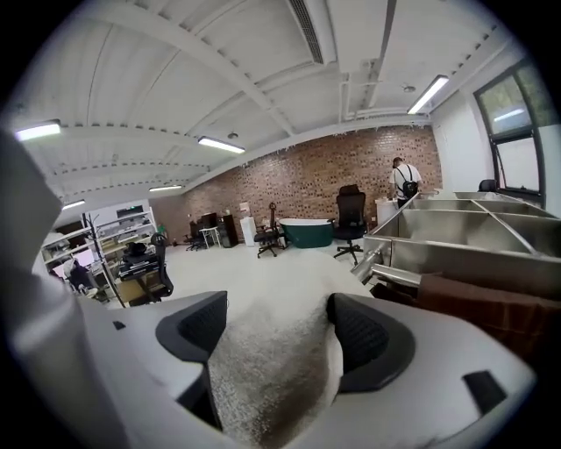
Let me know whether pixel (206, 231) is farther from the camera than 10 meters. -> No
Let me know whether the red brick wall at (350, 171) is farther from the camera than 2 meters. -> Yes
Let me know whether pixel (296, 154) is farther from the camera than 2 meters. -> Yes
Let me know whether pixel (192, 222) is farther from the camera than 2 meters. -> Yes
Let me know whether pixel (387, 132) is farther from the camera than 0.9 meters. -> Yes
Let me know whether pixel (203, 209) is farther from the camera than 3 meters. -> Yes
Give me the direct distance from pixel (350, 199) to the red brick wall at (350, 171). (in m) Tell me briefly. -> Straight line: 1.14 meters.
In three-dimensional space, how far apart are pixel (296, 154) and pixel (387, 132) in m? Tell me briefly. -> Best guess: 2.30 meters.
